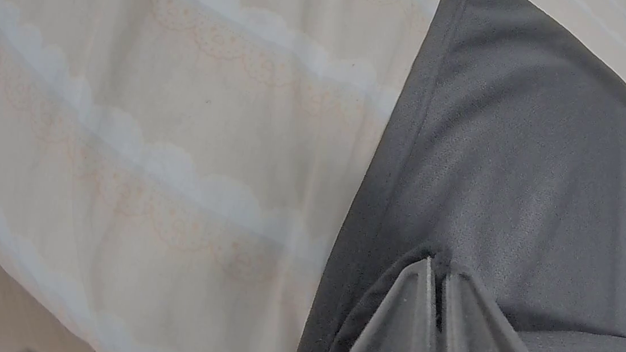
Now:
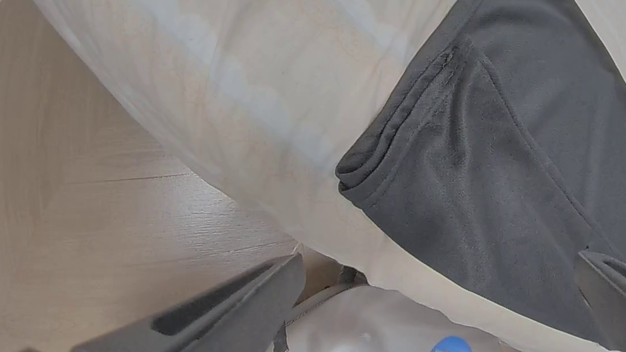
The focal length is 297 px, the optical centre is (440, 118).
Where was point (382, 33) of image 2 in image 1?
[277, 226]
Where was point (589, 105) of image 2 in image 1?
[610, 169]
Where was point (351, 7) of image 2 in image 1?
[223, 205]
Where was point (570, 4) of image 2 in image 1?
[565, 38]
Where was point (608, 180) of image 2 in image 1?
out of view
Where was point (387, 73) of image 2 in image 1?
[298, 283]
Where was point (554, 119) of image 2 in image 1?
[565, 221]
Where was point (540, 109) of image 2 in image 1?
[544, 219]
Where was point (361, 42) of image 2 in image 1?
[249, 253]
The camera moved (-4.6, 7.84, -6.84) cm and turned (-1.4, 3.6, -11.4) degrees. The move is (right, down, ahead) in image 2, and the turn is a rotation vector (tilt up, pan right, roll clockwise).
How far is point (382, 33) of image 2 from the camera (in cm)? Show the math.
Same point in image 1: (277, 226)
Lens distortion: too large to triangulate
Depth by eye ≈ 17.3 cm
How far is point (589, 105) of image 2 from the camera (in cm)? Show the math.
Same point in image 1: (610, 169)
Lens distortion: too large to triangulate
Depth by eye ≈ 30.7 cm
